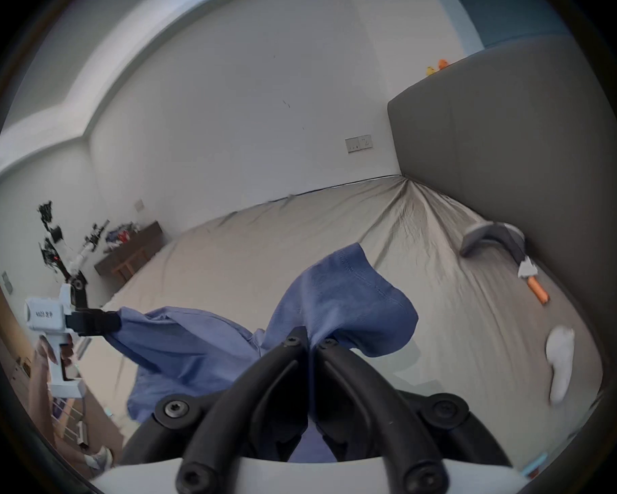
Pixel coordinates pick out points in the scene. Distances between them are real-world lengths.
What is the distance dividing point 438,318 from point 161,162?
6.918 feet

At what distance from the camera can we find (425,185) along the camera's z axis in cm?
85.1

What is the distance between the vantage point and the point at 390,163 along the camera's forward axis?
1198 millimetres

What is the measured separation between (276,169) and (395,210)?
94.8 centimetres

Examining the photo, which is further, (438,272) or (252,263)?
(252,263)

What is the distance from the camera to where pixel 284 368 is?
67mm

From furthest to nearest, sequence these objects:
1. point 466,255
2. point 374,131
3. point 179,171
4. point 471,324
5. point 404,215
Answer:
point 179,171 > point 374,131 > point 404,215 > point 466,255 > point 471,324

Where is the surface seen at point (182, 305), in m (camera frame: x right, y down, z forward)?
(-0.459, 0.212, 0.582)

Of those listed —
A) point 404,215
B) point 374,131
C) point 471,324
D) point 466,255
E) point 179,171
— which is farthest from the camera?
point 179,171

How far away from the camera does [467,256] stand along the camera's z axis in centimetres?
34.7

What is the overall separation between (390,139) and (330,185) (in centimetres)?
55.2

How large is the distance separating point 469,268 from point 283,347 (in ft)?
1.413

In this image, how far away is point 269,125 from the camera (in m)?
1.158

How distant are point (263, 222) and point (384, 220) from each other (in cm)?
71.2

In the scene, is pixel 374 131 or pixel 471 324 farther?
pixel 374 131

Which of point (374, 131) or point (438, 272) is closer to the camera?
point (438, 272)

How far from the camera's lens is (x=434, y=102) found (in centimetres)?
47.3

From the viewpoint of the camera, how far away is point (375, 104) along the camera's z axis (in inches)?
39.72

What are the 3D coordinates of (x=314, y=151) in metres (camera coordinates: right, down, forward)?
(0.038, -0.665, 1.226)

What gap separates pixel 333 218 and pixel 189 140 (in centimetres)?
138.6

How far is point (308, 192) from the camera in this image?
137.8 centimetres

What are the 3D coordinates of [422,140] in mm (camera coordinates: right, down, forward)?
(543, -511, 723)

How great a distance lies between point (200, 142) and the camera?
4.063ft
